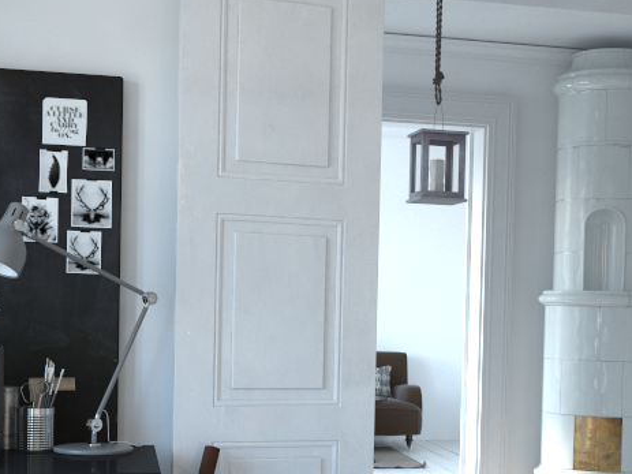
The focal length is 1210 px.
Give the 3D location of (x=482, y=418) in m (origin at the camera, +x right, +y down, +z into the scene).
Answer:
(1.00, 1.09, 7.17)

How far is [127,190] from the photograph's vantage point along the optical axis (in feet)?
13.0

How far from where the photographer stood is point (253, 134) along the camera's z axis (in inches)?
153

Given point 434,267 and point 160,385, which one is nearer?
point 160,385

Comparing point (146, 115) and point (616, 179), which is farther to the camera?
point (616, 179)

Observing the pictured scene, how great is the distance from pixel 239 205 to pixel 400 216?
7.50m

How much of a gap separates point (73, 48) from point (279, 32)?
25.6 inches

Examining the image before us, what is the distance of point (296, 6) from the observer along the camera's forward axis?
3.96m

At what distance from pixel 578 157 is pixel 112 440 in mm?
3929

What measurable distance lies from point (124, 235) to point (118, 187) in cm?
16

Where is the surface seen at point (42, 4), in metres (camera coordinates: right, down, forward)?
(-0.85, -0.72, 3.96)

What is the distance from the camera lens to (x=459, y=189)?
18.2 ft

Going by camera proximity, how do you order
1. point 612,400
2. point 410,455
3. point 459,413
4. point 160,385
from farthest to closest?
point 459,413
point 410,455
point 612,400
point 160,385

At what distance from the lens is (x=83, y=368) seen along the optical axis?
3851mm

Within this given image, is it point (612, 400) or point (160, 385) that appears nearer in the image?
point (160, 385)

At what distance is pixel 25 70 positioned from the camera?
12.7ft

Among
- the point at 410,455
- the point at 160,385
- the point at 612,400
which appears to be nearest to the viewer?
the point at 160,385

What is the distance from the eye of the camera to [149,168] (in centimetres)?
398

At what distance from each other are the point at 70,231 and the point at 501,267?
3859 mm

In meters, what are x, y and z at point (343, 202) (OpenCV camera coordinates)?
(0.09, -0.11, 3.98)

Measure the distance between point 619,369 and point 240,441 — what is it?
3482 millimetres

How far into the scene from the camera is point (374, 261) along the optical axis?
3998mm

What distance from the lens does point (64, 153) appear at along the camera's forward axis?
3.88 meters
